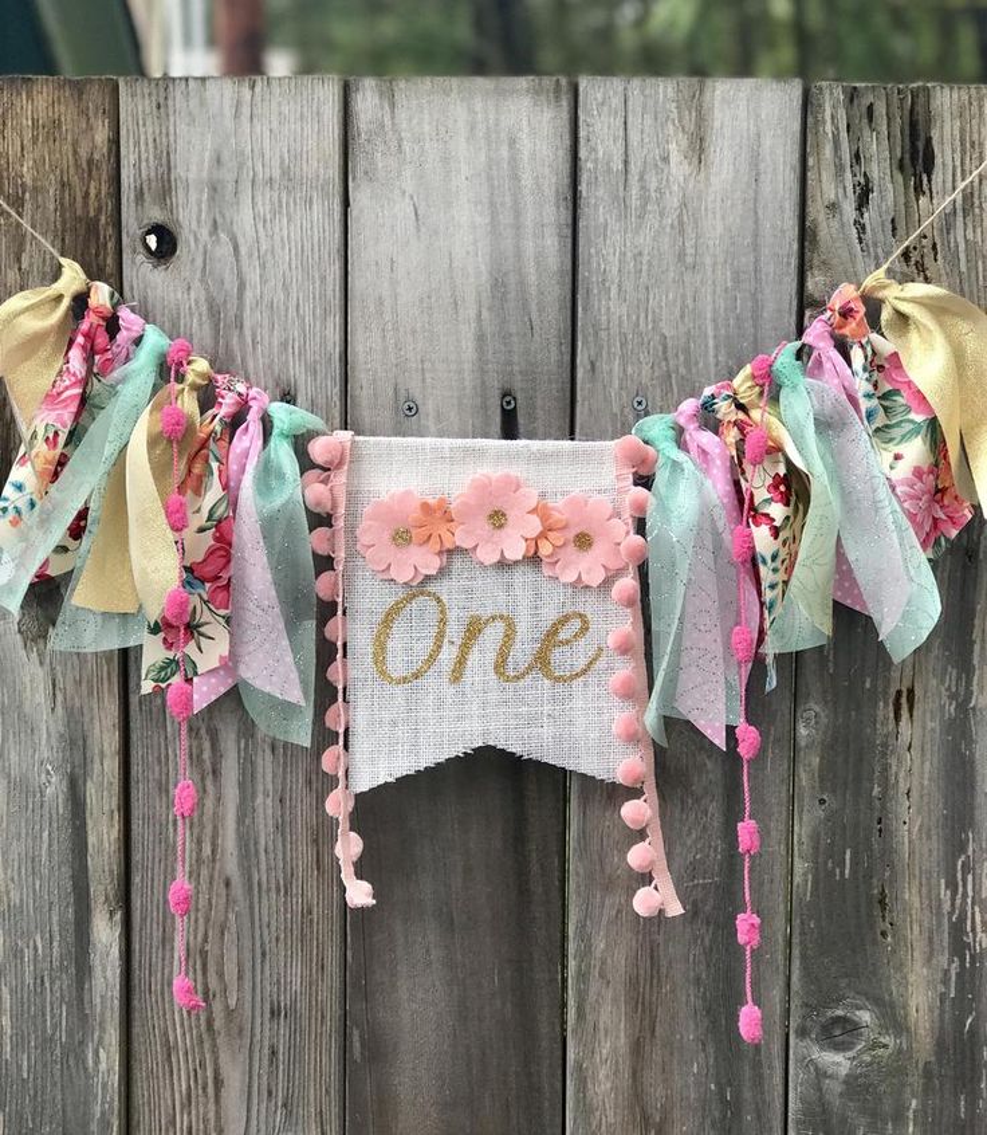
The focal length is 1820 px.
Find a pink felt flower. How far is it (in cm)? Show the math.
Location: (496, 517)
Opposite edges: (488, 562), (503, 472)
Apparent size = sqrt((503 - 488)^2 + (562 - 472)^2) = 91 px
Actual size ≈ 5.5 cm
Depth = focal length * actual size / apparent size = 1820 * 5.5 / 91 = 110.0 cm
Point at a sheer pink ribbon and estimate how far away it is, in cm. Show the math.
Location: (252, 585)
Opposite edges: (247, 395), (255, 687)
Apparent size = sqrt((255 - 247)^2 + (687 - 395)^2) = 292 px
Actual size ≈ 17.7 cm
Depth = focal length * actual size / apparent size = 1820 * 17.7 / 292 = 110.3 cm
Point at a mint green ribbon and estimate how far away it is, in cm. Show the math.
Location: (287, 569)
Opposite edges: (284, 403), (290, 741)
Apparent size = sqrt((290 - 284)^2 + (741 - 403)^2) = 338 px
Actual size ≈ 20.6 cm
Depth = focal length * actual size / apparent size = 1820 * 20.6 / 338 = 110.9 cm
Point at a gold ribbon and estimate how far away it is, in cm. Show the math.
Location: (140, 513)
Opposite edges: (113, 609), (193, 357)
Apparent size = sqrt((193 - 113)^2 + (609 - 357)^2) = 264 px
Actual size ≈ 15.9 cm
Depth = focal length * actual size / apparent size = 1820 * 15.9 / 264 = 109.6 cm
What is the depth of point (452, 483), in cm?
110.4
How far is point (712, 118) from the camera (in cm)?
111.8
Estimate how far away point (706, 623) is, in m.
1.103
